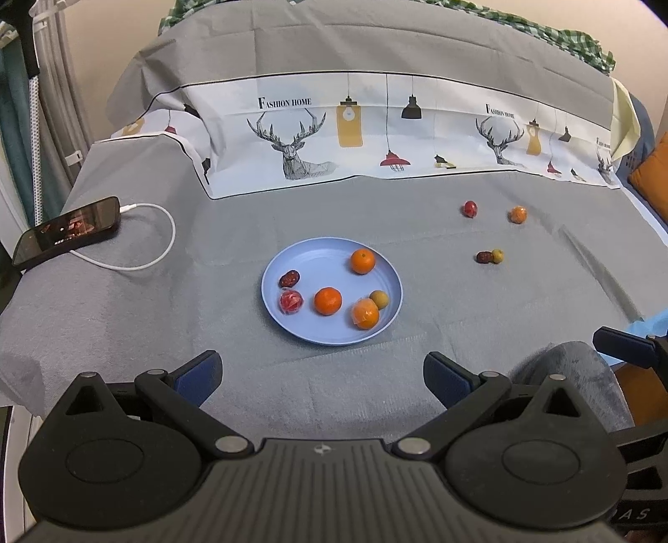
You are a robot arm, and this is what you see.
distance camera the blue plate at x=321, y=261 49 centimeters
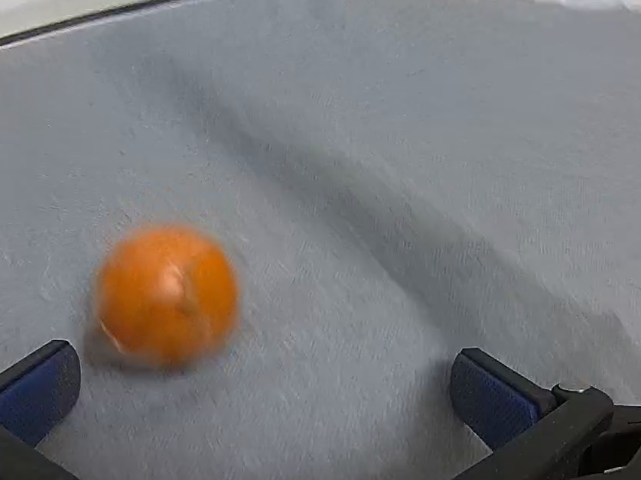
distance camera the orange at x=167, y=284 13 centimeters
